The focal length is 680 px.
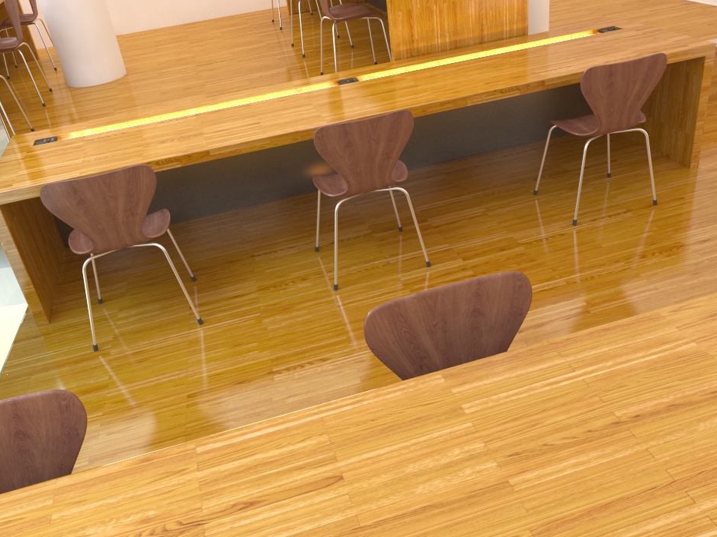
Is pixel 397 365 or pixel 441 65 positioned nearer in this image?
pixel 397 365

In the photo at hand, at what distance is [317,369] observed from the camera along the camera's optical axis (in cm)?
239

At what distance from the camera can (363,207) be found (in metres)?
3.46

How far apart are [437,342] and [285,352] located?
1.08 m

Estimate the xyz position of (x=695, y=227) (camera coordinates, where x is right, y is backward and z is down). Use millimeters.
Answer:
(1438, -2916, -177)

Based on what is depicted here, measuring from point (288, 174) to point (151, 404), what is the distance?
1638mm

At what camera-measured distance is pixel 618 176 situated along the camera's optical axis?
3425mm

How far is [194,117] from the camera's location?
3073 mm

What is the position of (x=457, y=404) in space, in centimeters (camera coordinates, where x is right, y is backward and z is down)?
(19, -129, 26)

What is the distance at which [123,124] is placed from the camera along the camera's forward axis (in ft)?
10.3

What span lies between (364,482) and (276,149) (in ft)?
8.55

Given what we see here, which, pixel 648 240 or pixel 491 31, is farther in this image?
pixel 491 31

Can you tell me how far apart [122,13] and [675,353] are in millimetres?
6314

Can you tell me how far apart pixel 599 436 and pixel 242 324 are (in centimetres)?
174

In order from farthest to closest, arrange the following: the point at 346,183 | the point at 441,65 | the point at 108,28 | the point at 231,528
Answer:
the point at 108,28
the point at 441,65
the point at 346,183
the point at 231,528

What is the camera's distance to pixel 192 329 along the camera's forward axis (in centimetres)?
270

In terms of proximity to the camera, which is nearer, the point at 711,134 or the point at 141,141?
the point at 141,141

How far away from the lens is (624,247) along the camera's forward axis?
9.32 ft

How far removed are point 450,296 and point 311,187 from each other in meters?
2.30

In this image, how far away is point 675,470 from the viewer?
110 centimetres

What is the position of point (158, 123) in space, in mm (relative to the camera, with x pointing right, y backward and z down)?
(-904, -3069, -656)

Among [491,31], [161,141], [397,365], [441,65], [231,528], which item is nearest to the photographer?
[231,528]

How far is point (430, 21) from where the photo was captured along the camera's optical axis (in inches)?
137
